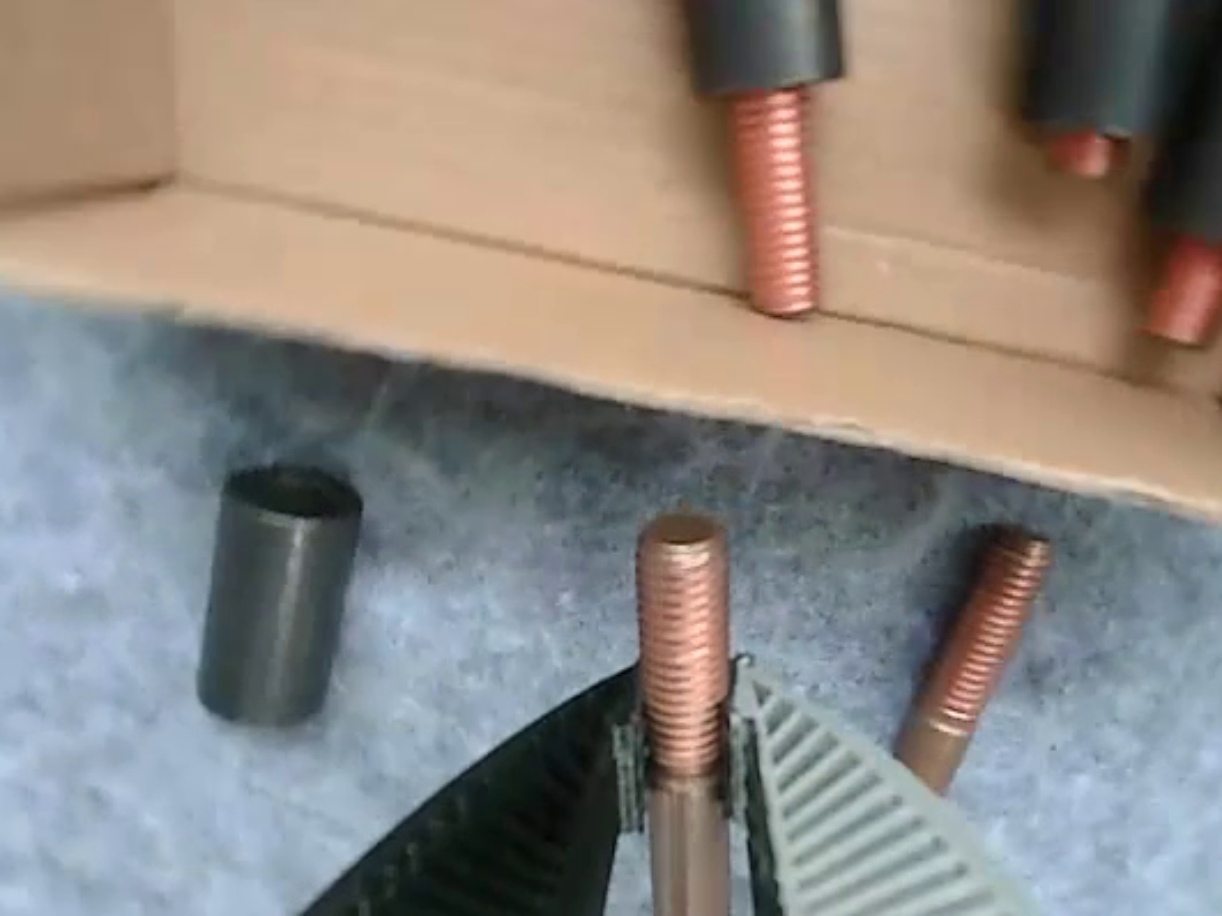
Which one is deeper in the image, the cardboard box or the loose sleeve?
loose sleeve
From end to end, how long is the loose sleeve, in centimetres? Just the number.
3.6
If I'm looking through this camera, how far away is the copper bolt, in centimetres? Just the number.
11.0
